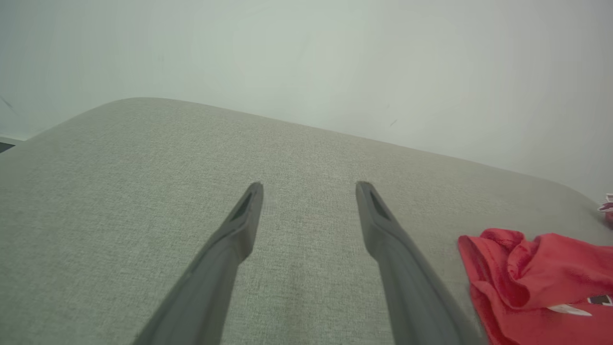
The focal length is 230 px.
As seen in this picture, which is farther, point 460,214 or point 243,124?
point 243,124

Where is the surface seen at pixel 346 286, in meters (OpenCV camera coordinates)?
(0.031, 0.083, 0.184)

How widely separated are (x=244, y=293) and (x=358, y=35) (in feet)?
1.79

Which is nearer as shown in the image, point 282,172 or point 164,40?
point 282,172

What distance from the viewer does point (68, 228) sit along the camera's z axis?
17.5 centimetres

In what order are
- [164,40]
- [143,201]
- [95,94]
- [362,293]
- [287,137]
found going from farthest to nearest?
[95,94]
[164,40]
[287,137]
[143,201]
[362,293]

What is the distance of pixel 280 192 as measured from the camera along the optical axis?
24.9cm

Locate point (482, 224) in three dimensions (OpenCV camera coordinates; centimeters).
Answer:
(21.6, 5.2, 27.9)

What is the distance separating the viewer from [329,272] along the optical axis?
19.0 centimetres

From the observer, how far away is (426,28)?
493mm

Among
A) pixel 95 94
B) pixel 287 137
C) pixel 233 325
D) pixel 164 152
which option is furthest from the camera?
pixel 95 94

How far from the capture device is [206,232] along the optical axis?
0.638ft

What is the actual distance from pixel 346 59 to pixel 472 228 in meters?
0.44

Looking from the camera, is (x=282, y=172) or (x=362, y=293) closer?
(x=362, y=293)

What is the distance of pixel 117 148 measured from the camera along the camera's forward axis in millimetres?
262

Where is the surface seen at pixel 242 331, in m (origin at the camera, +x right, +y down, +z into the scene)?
(-0.042, 0.098, 0.149)

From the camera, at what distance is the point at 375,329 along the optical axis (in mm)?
165

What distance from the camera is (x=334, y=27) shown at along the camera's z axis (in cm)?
49.4

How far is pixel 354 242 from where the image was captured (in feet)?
0.71

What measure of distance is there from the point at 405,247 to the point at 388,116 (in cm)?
59.1

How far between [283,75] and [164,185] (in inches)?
16.48

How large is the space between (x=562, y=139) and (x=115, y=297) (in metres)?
1.00

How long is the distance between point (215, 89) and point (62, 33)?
13.80 inches
